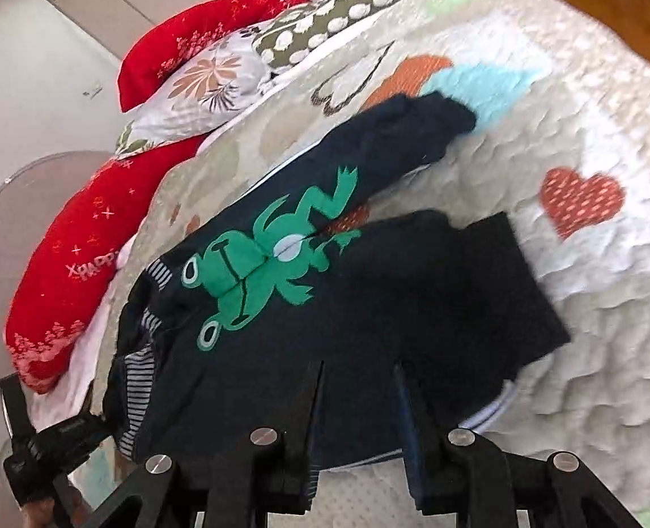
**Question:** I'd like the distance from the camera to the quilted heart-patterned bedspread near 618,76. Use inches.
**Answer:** 5.7 in

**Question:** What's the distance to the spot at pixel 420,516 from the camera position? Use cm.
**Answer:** 10.9 cm

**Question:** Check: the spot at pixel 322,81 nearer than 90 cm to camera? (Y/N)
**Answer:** Y

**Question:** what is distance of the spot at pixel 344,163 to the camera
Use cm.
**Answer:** 22.4 cm

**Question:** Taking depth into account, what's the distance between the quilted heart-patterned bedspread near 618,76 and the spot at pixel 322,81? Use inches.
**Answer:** 16.0 in

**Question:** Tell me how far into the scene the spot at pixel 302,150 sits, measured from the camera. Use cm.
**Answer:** 36.7 cm

